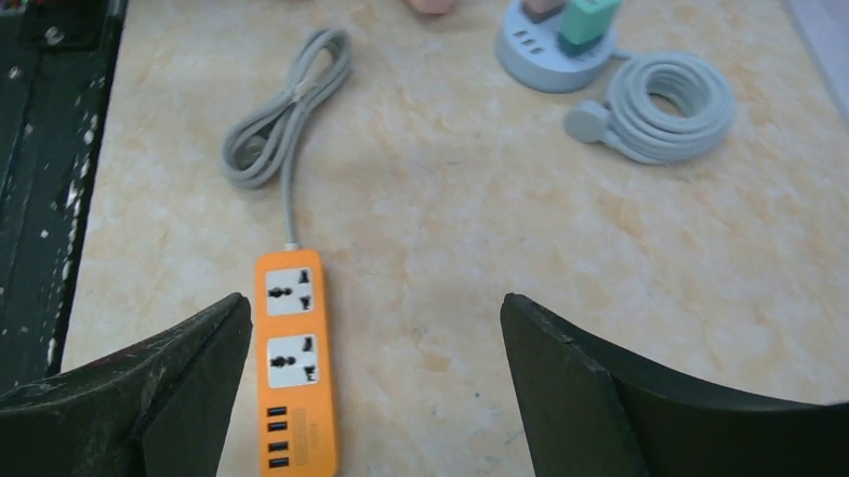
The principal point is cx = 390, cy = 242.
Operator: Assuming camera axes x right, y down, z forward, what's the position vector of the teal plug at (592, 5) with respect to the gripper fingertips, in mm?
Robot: (171, -217, 236)
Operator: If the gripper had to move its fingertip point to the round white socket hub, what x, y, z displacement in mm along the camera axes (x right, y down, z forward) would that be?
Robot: (150, -176, 277)
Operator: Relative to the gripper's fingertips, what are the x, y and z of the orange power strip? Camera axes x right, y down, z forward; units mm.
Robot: (-54, 112, 149)
